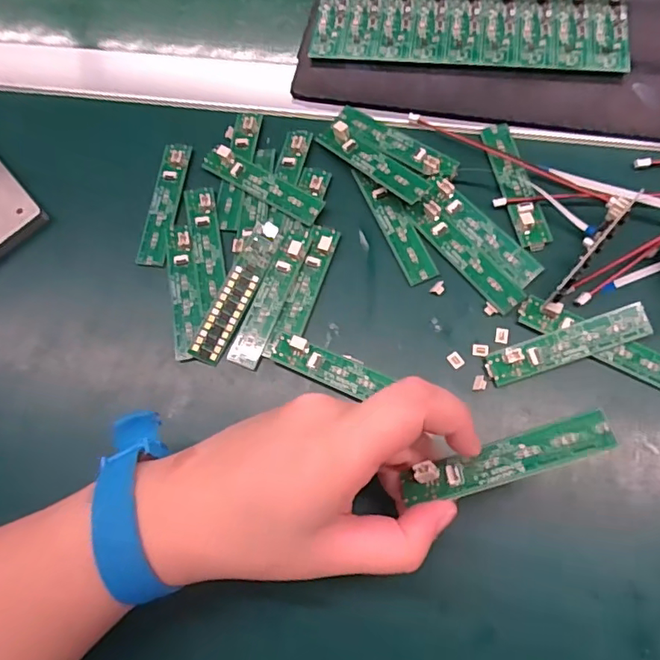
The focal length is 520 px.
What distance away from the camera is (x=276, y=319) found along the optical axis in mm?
288

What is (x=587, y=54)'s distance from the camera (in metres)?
0.317

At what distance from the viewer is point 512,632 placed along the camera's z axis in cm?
23.1

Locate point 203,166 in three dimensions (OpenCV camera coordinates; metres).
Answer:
(-0.078, -0.101, 0.320)

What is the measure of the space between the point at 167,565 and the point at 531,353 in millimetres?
195

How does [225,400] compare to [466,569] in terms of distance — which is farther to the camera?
[225,400]

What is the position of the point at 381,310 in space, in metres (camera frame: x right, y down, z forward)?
(0.028, -0.011, 0.288)

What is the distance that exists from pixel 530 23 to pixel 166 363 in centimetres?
30.9

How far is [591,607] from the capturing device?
23.3 cm

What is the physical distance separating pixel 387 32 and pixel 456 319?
199 mm

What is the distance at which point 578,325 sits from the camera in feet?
0.883

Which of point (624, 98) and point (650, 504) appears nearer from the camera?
point (650, 504)

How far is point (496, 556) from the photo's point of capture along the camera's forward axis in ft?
0.801

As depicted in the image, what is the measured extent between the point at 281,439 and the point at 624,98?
11.50 inches

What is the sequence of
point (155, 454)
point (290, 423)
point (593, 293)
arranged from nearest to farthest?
point (290, 423)
point (155, 454)
point (593, 293)

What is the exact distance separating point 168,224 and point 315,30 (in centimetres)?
16.5

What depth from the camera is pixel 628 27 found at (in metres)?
0.322

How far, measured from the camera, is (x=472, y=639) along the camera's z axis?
23.0cm

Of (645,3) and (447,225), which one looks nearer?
(447,225)

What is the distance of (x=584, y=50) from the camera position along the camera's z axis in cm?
31.8

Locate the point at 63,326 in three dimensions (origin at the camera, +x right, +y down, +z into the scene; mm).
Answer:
(-154, -2, 300)

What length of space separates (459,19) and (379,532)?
1.044ft

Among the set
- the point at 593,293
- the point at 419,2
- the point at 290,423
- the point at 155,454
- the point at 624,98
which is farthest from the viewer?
the point at 419,2
